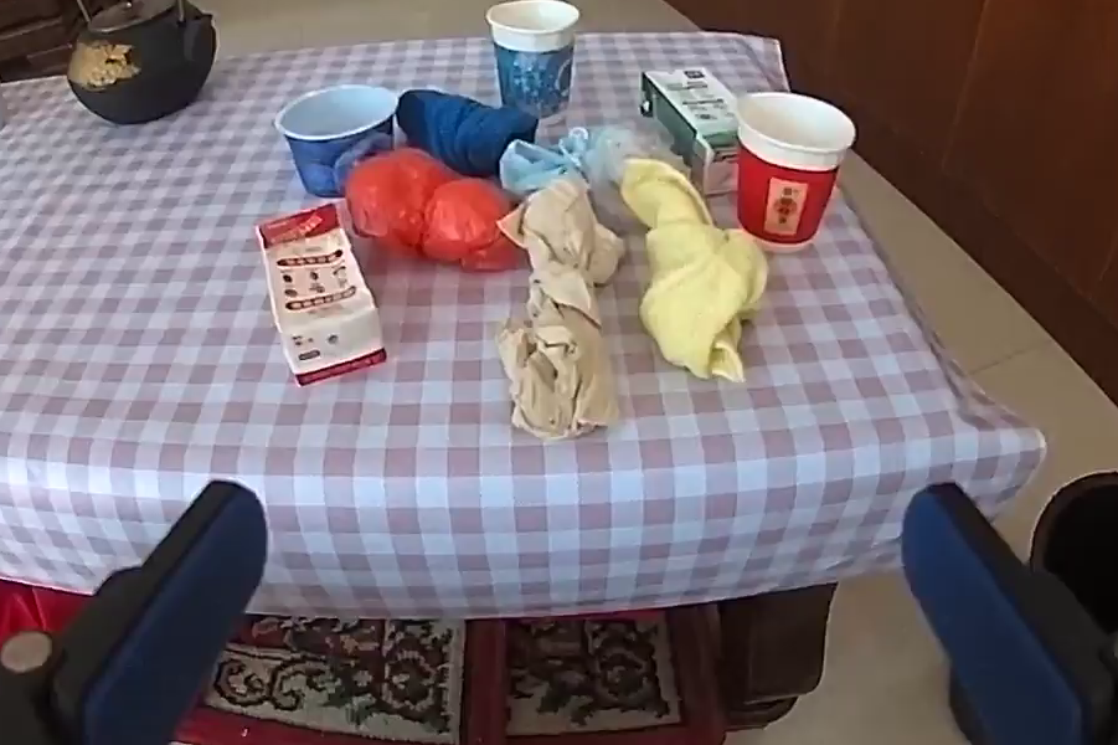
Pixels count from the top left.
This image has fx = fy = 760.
<question>If I push the black kettle from its right side, will it move toward the centre or away from the centre of the photo?
Options: toward the centre | away from the centre</question>
<answer>away from the centre</answer>
<question>For someone looking through this camera's viewfinder, is the black kettle on their right or left?
Options: right | left</question>
<answer>left</answer>
